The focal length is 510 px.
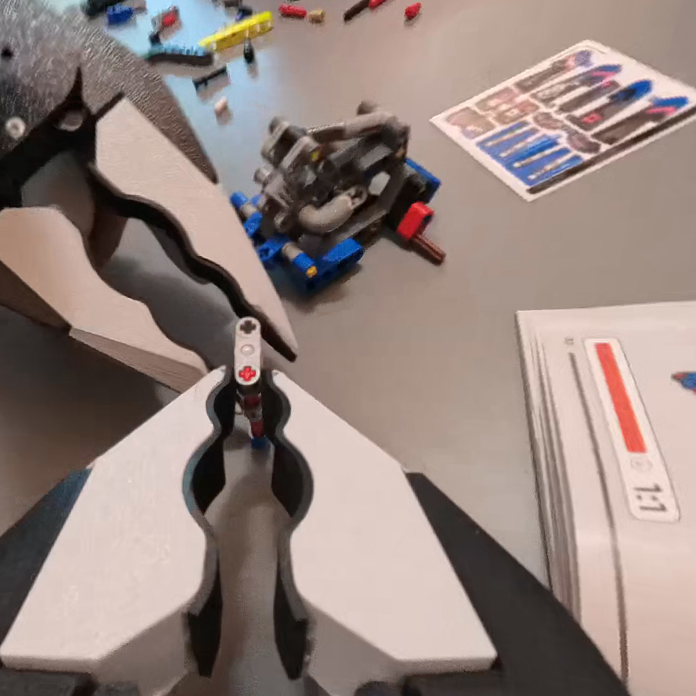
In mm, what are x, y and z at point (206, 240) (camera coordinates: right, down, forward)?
(-50, -35, 171)

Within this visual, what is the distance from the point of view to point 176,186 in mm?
170

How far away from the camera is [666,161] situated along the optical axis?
0.797 feet

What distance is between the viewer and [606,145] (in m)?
0.255

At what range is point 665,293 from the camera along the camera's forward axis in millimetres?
204

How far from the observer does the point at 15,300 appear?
0.145 meters

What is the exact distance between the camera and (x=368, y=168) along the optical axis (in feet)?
0.723

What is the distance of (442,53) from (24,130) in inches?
9.52

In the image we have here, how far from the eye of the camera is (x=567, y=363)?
0.600ft

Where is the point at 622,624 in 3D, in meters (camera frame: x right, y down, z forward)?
(0.060, 0.064, 0.123)

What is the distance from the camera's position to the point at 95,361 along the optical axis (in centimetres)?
21.9

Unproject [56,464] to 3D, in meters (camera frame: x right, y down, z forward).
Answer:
(-0.124, 0.049, 0.188)

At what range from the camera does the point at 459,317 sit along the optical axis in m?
0.209
